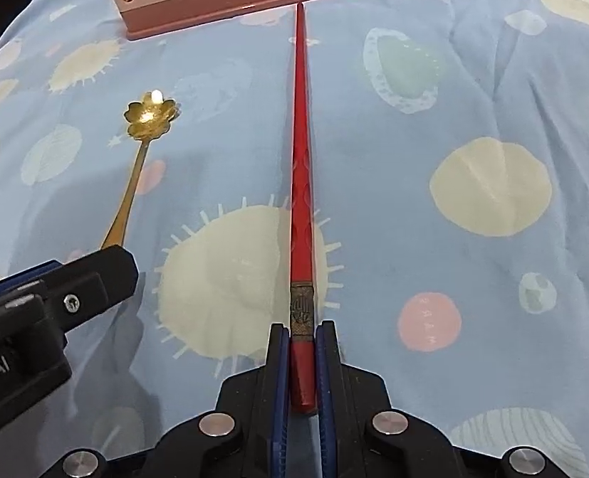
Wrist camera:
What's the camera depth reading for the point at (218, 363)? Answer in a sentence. It's about 134 mm away.
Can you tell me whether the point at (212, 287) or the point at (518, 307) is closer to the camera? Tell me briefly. The point at (518, 307), it seems.
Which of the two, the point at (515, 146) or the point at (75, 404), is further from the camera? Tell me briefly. the point at (515, 146)
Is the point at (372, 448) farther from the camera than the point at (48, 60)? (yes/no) No.
